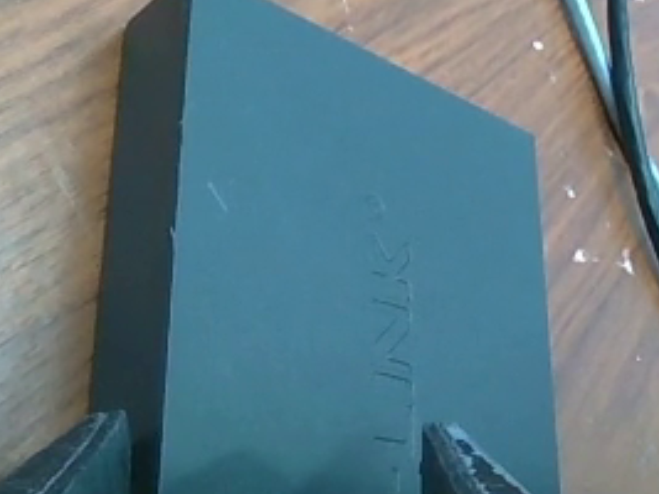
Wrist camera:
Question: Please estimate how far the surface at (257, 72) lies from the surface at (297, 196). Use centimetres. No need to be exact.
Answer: 2 cm

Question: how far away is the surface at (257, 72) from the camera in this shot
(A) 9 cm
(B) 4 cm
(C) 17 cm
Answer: (C)

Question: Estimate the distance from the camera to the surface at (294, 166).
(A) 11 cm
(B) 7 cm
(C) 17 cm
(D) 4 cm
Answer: (C)

